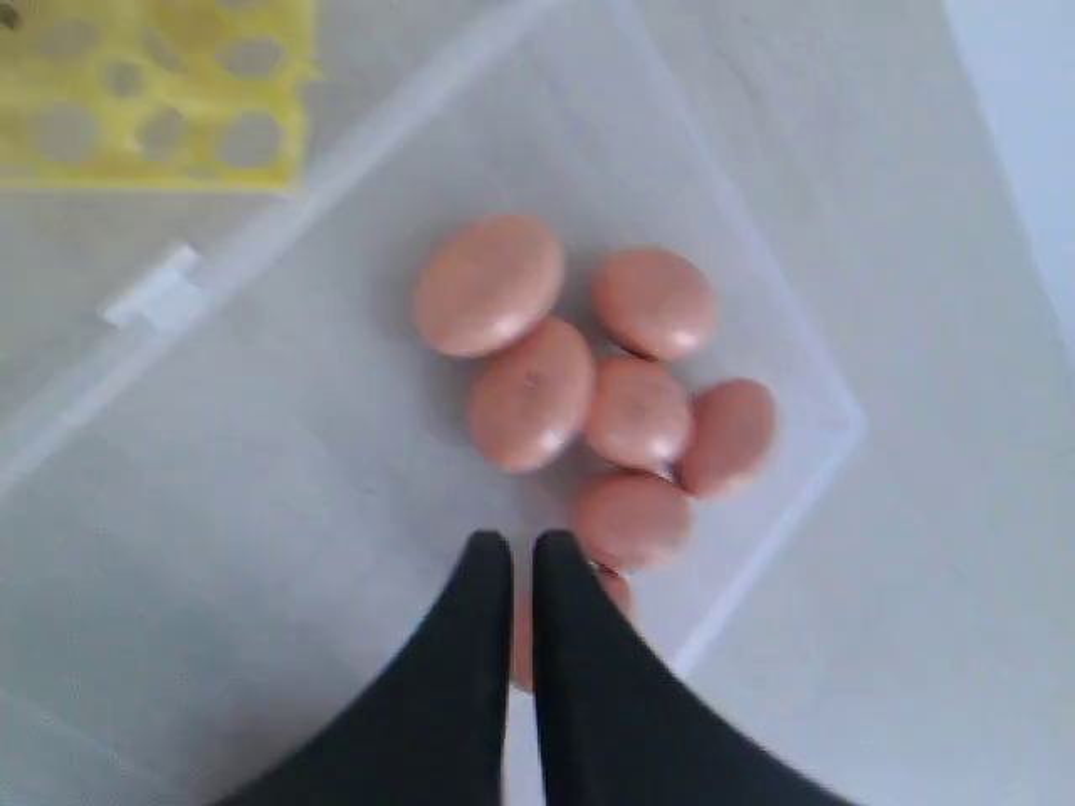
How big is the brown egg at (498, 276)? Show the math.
Actual span ≈ 5.9 cm
Endpoints: (430, 344), (548, 227)
Span in the image = sqrt((548 - 430)^2 + (344 - 227)^2) = 166 px
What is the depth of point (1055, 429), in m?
0.55
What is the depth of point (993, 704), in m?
0.55
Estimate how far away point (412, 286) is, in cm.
30.1
